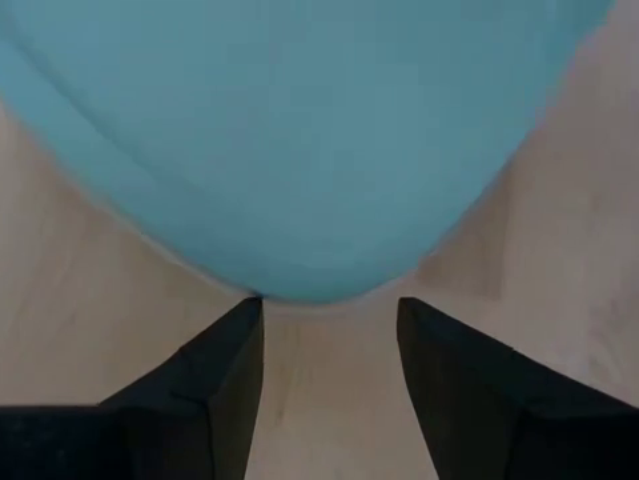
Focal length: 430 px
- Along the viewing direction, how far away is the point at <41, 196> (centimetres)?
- It's roughly 16.4 centimetres from the lens.
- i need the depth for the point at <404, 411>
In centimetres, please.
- Maybe 17.8 centimetres.
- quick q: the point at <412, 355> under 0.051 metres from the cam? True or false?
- false
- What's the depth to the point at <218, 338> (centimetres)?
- Roughly 8.0 centimetres from the viewpoint.
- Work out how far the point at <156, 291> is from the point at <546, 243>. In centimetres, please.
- I get 17.6 centimetres.
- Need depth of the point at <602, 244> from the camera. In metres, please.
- About 0.212 metres from the camera.
